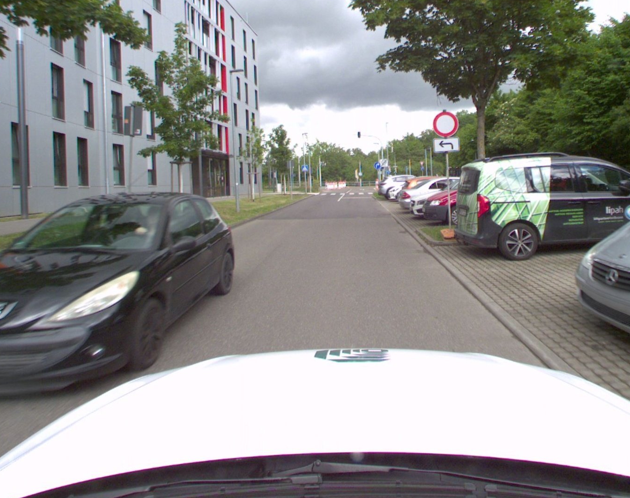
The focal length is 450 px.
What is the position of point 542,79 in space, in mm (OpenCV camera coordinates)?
(6258, -4546, 11513)

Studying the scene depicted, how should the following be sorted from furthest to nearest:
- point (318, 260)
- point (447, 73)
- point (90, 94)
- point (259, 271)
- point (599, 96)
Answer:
point (90, 94) → point (599, 96) → point (447, 73) → point (318, 260) → point (259, 271)

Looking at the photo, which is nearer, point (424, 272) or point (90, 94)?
point (424, 272)

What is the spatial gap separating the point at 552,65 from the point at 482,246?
18.8ft

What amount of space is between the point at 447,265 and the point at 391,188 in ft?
76.4

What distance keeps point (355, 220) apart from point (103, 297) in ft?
45.1

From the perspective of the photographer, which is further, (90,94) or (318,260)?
(90,94)

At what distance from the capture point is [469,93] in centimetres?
1188

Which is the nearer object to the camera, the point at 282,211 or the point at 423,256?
the point at 423,256

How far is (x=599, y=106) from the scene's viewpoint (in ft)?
57.2

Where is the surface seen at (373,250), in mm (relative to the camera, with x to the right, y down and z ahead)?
(1295, 13, 9906)

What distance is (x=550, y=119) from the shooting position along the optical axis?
24.1m

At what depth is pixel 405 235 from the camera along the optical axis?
12.3 m

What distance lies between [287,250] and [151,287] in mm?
6153

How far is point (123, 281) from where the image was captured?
4049 millimetres

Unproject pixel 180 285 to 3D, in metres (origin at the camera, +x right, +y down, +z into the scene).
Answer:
(-1.33, 0.33, 4.72)

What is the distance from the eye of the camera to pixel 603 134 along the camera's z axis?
17555 millimetres

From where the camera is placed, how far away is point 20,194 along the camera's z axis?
14542 mm

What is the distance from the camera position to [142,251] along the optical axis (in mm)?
4550

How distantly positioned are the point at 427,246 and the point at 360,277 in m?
3.30

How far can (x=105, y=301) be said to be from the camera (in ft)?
13.0

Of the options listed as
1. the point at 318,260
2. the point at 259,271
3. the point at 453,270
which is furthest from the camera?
the point at 318,260

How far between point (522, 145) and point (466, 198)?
65.9 feet
